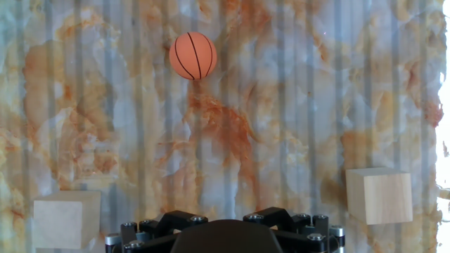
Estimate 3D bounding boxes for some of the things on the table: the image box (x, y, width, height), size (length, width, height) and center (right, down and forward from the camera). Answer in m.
- wooden block: [32, 191, 69, 58]; [0.063, 0.062, 0.062]; [-0.201, 0.117, 0.416] m
- wooden block: [346, 168, 67, 57]; [0.065, 0.064, 0.060]; [0.199, 0.087, 0.420] m

